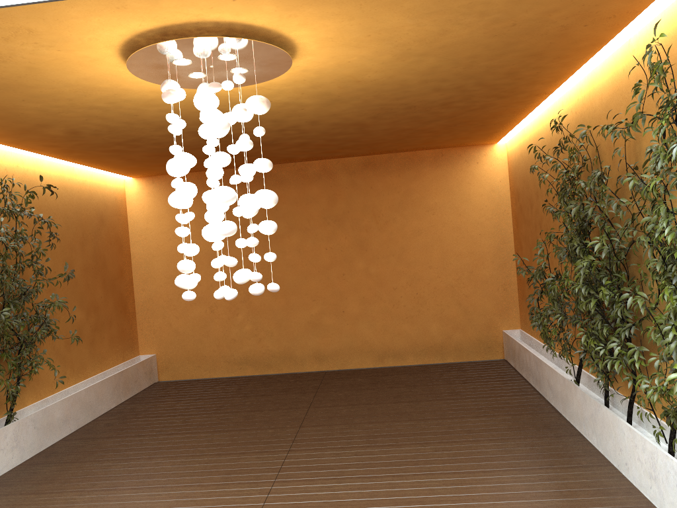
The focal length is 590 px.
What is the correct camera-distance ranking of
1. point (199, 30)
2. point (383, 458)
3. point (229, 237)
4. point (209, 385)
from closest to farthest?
point (199, 30) < point (383, 458) < point (209, 385) < point (229, 237)

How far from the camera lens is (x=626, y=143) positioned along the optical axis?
4.18m

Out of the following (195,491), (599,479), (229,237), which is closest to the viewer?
(599,479)

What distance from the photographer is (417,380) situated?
733cm

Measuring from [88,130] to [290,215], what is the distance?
3.47m

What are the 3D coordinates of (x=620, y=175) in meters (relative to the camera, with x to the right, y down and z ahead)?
(1.94, -0.54, 4.03)

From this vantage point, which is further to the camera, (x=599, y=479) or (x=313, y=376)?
(x=313, y=376)

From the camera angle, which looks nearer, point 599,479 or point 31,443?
point 599,479

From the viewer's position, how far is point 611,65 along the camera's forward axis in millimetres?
4339

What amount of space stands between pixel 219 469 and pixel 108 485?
863mm

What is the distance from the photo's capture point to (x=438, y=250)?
8233 millimetres

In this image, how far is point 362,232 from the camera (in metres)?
8.32

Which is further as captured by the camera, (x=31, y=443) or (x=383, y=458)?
(x=31, y=443)

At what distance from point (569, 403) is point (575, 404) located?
7.2 inches

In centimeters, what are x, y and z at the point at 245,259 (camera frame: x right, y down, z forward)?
(-134, 8, 846)

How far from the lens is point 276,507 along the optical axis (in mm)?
4001

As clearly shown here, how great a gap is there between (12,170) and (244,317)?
3.64 meters

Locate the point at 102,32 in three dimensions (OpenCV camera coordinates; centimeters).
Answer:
(-127, -119, 315)

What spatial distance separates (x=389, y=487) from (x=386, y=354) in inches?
164

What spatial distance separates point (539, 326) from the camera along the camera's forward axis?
536 cm

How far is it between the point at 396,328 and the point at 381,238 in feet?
4.24

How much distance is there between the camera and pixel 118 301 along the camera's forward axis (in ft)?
26.6

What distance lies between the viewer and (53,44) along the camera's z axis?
326 centimetres
